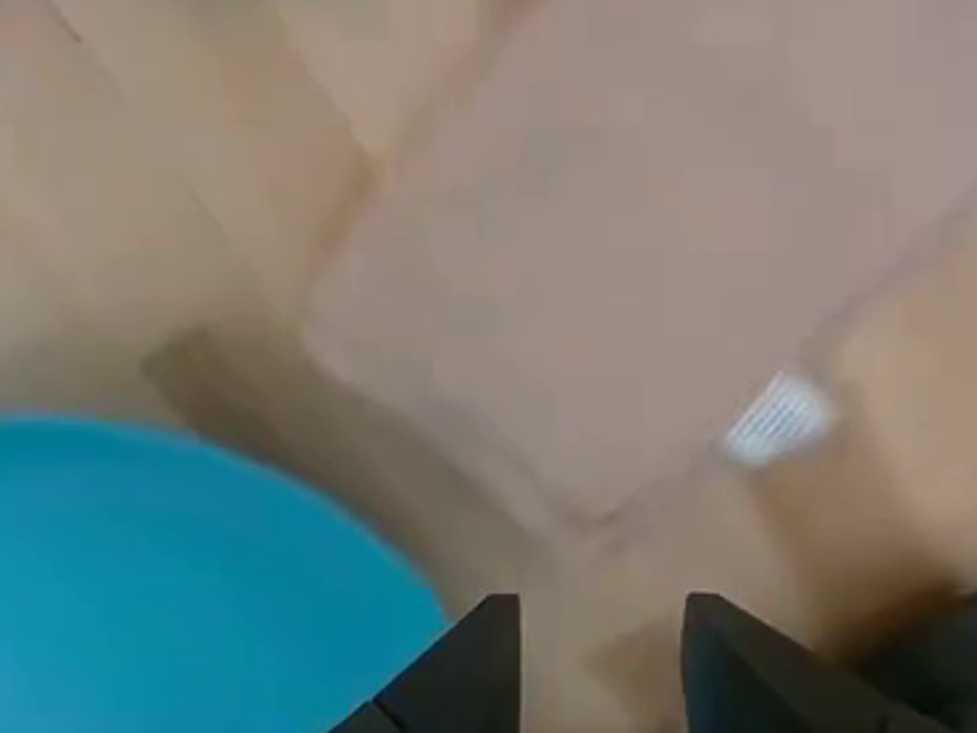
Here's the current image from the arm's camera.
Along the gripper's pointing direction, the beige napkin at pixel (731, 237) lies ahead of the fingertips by 0.136 meters.
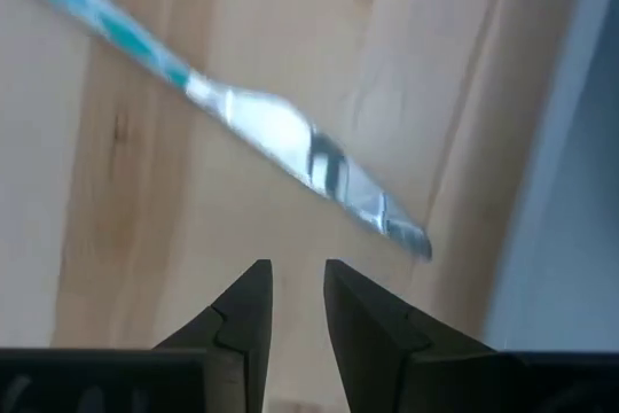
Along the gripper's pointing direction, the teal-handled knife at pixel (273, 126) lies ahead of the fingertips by 0.038 meters.
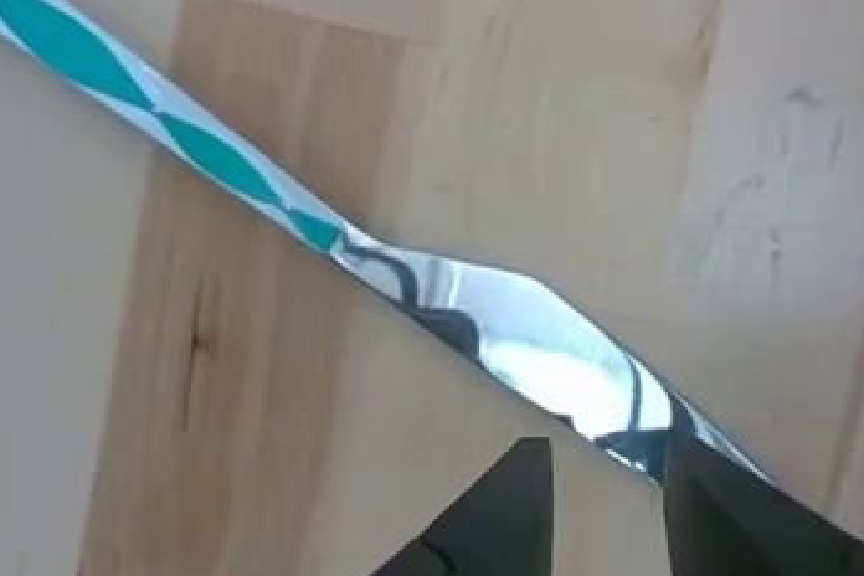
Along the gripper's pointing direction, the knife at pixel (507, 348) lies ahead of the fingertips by 0.037 meters.
